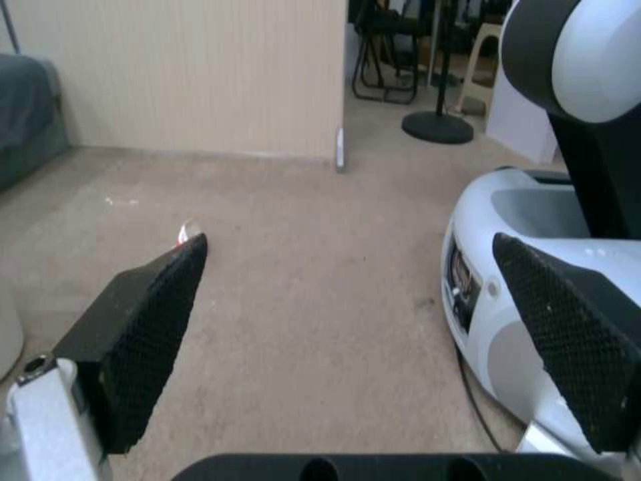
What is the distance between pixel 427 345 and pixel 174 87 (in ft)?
4.325

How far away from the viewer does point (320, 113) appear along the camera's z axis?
1.437 meters

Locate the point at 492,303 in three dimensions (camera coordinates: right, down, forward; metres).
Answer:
(0.286, 0.079, 0.548)

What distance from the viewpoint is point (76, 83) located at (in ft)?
4.699

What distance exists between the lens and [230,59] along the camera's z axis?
136.4 cm

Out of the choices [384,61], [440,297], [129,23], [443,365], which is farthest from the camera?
[384,61]

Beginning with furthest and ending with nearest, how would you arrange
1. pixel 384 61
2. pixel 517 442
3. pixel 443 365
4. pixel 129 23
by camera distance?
pixel 384 61
pixel 129 23
pixel 443 365
pixel 517 442

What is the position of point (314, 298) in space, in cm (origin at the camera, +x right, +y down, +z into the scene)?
(-1.8, 10.4, 79.6)

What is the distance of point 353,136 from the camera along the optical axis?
1754mm

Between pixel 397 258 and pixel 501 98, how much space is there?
3.876 ft

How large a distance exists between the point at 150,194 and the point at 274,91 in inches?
23.48

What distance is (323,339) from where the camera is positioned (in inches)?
27.61

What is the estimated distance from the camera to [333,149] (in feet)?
4.941

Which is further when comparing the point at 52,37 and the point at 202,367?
the point at 52,37

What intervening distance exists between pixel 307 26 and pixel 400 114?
101.9 cm

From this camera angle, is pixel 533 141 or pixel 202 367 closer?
pixel 202 367

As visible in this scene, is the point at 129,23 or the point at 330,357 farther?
the point at 129,23

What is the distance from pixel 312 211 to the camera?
111.5cm

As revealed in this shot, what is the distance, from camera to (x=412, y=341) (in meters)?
0.704

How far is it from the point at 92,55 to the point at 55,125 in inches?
10.70

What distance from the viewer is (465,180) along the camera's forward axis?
1.360 metres

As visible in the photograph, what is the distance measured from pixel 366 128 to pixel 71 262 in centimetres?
146.1

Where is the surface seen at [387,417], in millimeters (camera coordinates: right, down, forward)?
(114, 232, 571)
